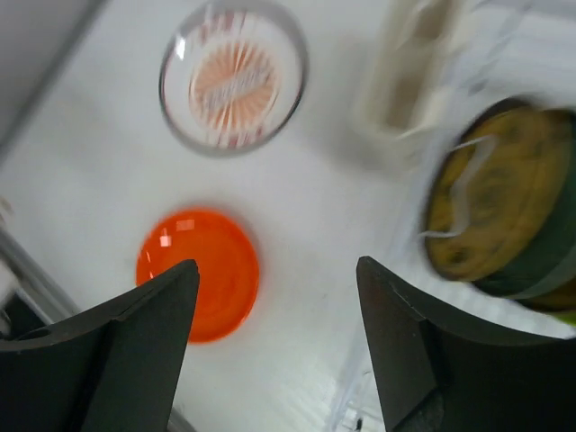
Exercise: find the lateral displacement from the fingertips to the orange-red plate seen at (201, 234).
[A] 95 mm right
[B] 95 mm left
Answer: [B] 95 mm left
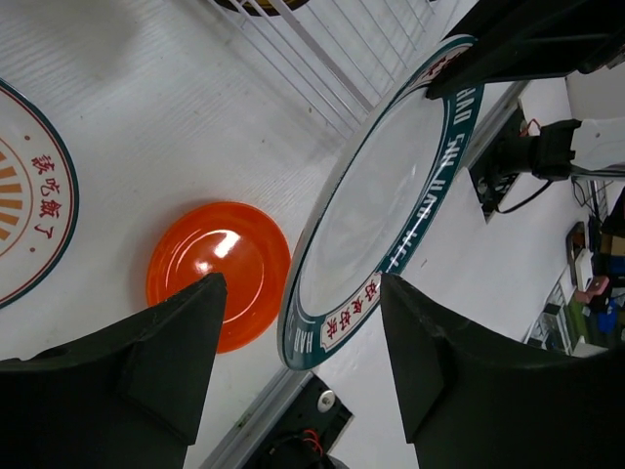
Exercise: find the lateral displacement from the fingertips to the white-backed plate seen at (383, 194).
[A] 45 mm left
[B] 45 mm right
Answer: [B] 45 mm right
